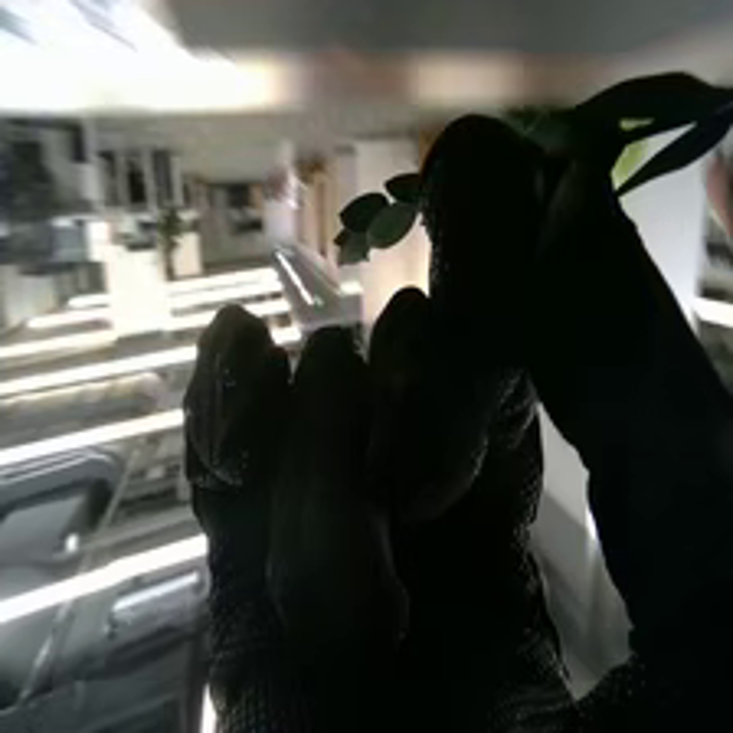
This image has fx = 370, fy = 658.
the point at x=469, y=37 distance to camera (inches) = 10.3
